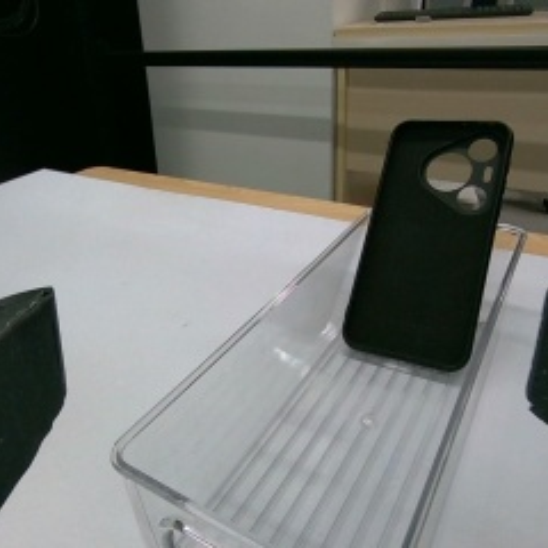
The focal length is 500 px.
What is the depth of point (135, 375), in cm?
31.5
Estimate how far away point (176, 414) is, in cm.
19.4
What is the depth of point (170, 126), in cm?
190.6
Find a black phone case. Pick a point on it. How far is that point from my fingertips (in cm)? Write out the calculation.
Where the fingertips would meet: at (288, 302), depth ≈ 11.2 cm
Black phone case: at (430, 245), depth ≈ 31.9 cm
Ahead = object depth - fingertip depth = 31.9 - 11.2 = 20.7 cm
Right of the fingertips ≈ 10.7 cm
Down from the fingertips ≈ -2.4 cm
Total distance = √(ahead² + right² + down²) = √(20.7² + 10.7² + (-2.4)²) = 23.4 cm
